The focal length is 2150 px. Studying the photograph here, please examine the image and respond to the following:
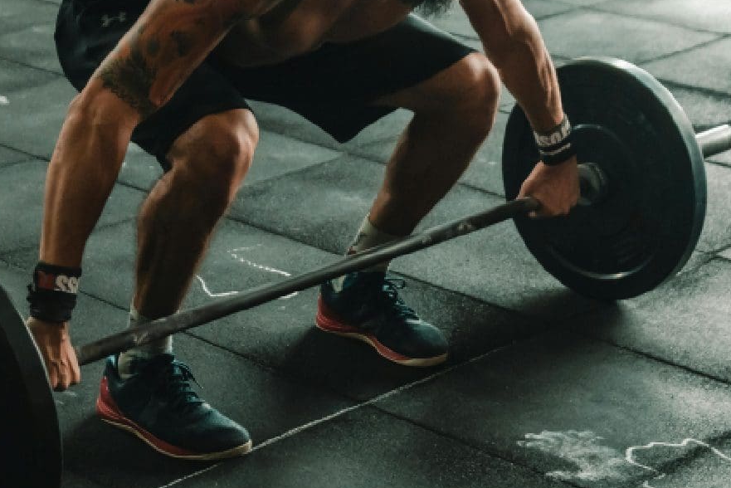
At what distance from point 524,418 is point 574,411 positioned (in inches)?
4.3

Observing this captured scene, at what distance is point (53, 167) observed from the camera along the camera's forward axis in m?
3.35

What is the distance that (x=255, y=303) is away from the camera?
3.81 metres

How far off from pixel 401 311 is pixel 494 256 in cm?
78

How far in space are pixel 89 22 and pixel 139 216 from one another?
1.42ft

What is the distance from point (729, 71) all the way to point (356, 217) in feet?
7.19

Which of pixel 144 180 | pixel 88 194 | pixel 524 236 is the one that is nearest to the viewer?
pixel 88 194

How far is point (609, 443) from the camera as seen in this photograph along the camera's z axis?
3949 millimetres

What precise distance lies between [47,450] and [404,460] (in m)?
0.92

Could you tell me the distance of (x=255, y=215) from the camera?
5714 millimetres

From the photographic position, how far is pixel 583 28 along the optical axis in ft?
26.6

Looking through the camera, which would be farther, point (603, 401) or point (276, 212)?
point (276, 212)

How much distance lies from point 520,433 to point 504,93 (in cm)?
322

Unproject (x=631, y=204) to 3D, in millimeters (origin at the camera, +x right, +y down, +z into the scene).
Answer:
(582, -86, 4689)

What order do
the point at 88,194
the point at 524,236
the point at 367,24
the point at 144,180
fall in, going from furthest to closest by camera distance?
the point at 144,180, the point at 524,236, the point at 367,24, the point at 88,194

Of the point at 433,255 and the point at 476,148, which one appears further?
the point at 433,255

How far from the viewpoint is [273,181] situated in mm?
6084

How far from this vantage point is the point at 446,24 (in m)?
8.23

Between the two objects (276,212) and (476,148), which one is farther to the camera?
(276,212)

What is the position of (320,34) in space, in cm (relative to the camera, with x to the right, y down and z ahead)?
(-8, -38, 389)

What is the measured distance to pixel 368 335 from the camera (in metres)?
4.53

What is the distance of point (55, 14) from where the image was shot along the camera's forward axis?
8702 millimetres

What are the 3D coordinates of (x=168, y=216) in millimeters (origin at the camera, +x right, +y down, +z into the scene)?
(-345, -49, 3745)
